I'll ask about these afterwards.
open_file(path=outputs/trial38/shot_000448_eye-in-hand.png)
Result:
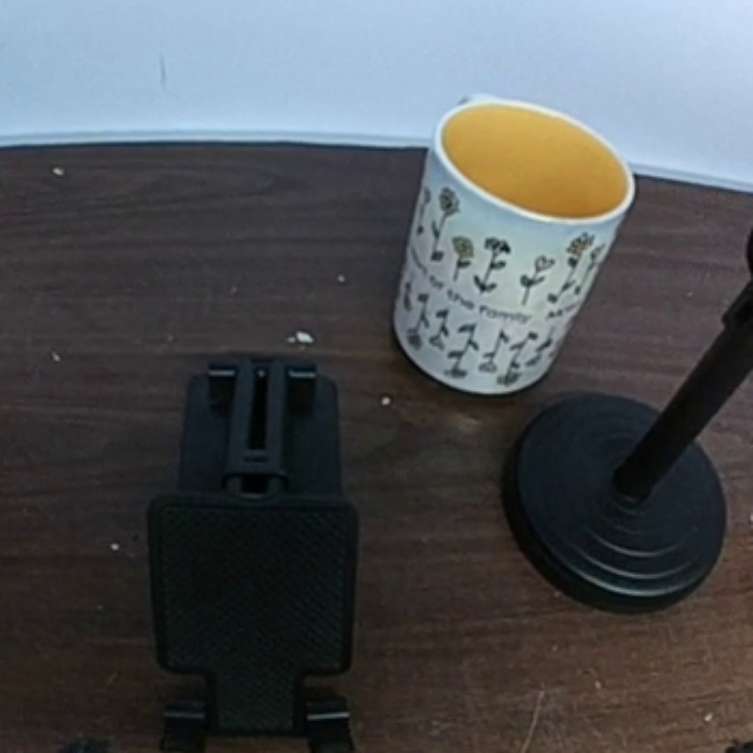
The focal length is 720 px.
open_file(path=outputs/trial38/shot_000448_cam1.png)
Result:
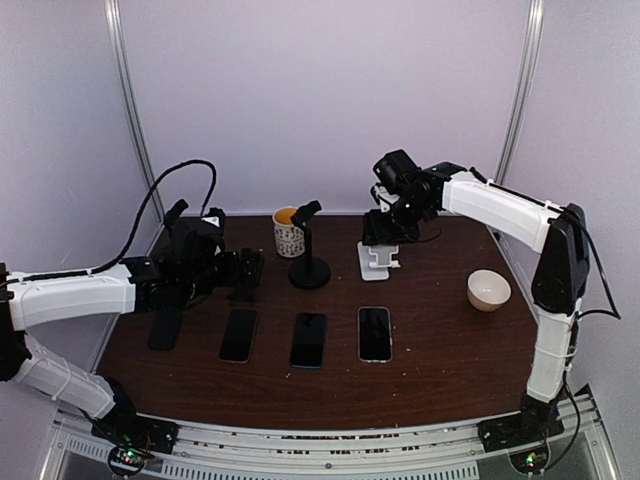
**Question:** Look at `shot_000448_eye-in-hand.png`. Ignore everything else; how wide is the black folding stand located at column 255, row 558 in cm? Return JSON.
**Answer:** {"answer_cm": 6.9}

